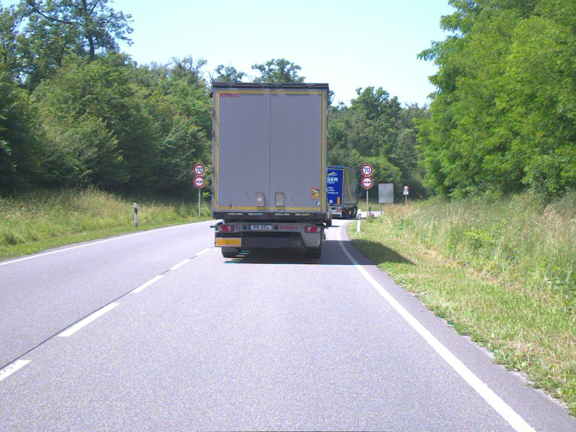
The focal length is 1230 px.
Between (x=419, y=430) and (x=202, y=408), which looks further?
(x=202, y=408)

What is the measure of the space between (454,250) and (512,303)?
48.5 feet

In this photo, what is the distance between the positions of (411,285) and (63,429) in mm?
12966

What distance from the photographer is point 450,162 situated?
68749 mm

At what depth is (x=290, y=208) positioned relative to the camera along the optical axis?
2647cm

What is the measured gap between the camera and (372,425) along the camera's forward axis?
815 cm

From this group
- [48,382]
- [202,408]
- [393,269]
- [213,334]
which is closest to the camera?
[202,408]

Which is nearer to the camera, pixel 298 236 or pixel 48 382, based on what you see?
pixel 48 382

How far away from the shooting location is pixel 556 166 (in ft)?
118

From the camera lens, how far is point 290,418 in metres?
8.49

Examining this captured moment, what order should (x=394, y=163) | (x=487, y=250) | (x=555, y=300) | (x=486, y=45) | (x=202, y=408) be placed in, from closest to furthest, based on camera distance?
(x=202, y=408) < (x=555, y=300) < (x=487, y=250) < (x=486, y=45) < (x=394, y=163)

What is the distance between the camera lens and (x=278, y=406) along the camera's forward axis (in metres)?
8.89

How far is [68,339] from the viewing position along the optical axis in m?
12.8

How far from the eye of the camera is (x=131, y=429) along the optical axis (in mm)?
7940

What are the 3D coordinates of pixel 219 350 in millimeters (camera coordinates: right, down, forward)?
(-662, 1299, 11971)

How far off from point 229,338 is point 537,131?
2793 centimetres

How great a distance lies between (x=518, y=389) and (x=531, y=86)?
28.0m

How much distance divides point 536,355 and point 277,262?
16.2 m

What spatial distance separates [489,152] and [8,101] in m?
22.1

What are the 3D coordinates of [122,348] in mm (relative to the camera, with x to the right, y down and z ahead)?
(-1625, 1292, 12135)

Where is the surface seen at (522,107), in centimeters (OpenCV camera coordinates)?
(815, -373, 4281)

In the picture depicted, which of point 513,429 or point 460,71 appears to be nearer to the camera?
point 513,429

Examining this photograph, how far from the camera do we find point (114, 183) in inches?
2993
